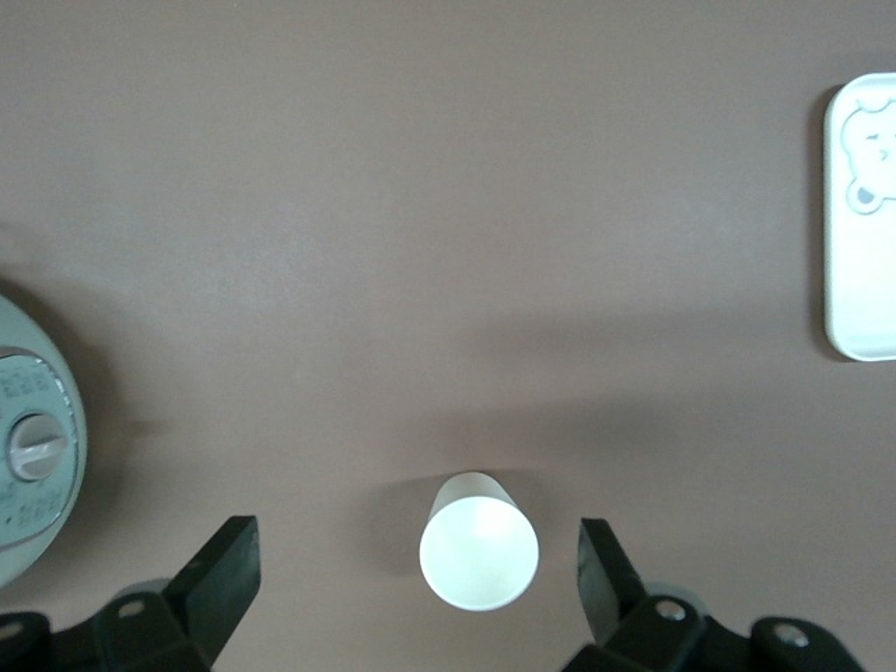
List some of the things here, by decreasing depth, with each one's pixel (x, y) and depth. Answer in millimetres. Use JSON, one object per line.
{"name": "white plastic case", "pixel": [860, 142], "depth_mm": 424}
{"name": "white cup", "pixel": [479, 552], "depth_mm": 344}

